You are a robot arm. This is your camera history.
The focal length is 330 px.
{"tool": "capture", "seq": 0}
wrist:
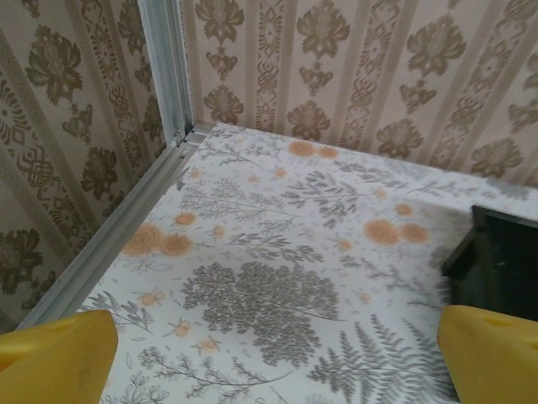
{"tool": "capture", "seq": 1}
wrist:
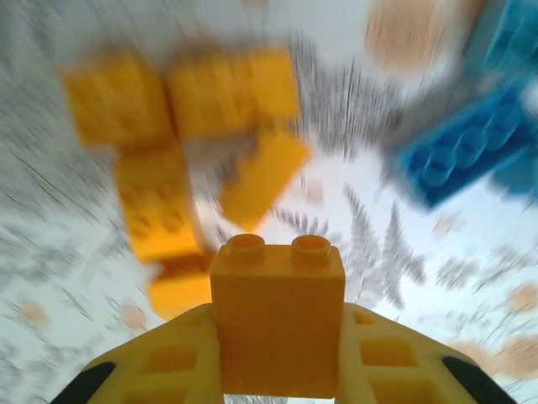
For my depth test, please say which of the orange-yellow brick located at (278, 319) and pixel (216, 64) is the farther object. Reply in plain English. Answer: Farther: pixel (216, 64)
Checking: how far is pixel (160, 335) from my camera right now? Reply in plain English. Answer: 74 millimeters from the camera.
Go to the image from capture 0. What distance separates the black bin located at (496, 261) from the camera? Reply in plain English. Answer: Maybe 277 millimeters.
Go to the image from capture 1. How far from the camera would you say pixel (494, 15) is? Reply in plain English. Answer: It's roughly 147 millimeters from the lens.
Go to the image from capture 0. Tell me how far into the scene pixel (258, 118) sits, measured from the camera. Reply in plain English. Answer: I'd say 539 millimeters.
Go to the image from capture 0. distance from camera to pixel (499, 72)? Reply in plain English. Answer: Approximately 402 millimeters.
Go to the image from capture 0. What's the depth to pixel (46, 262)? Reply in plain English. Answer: Approximately 359 millimeters.
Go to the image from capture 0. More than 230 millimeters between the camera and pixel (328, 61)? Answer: Yes.
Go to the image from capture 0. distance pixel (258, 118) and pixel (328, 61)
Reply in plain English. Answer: The distance is about 147 millimeters.
